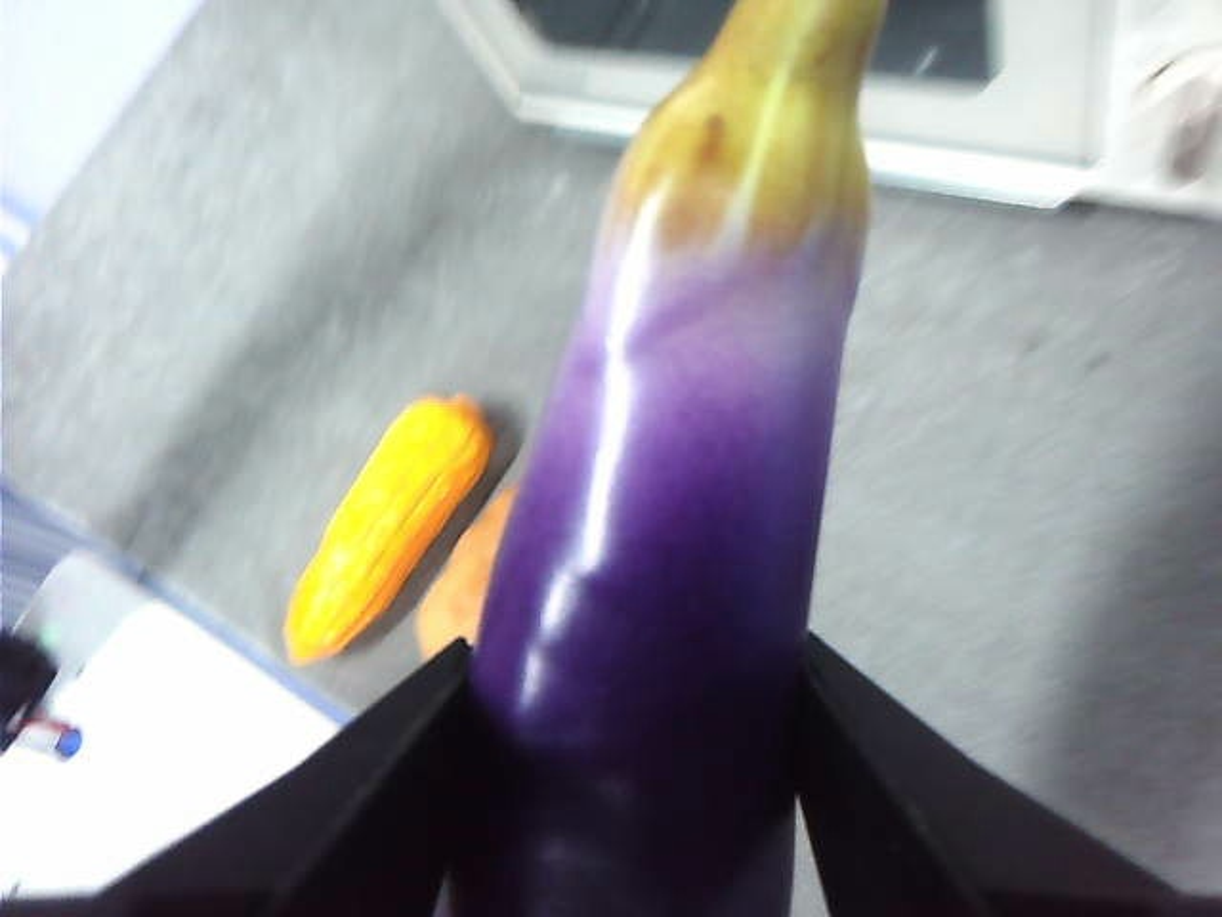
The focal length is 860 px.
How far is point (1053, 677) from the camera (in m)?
0.294
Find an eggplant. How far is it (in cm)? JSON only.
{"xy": [669, 537], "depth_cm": 9.3}
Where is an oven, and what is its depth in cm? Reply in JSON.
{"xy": [1032, 115], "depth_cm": 30.8}
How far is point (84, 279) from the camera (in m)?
0.646
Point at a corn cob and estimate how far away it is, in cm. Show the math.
Location: (392, 518)
Opposite edges: (288, 656), (470, 401)
Size in pixels = sqrt((470 - 288)^2 + (656 - 401)^2) = 313 px
Physical size: about 14.3 cm
Distance = focal length * physical size / size in pixels = 860 * 14.3 / 313 = 39.3 cm
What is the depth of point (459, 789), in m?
0.104
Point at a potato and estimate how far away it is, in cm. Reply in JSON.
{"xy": [455, 583], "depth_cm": 34.2}
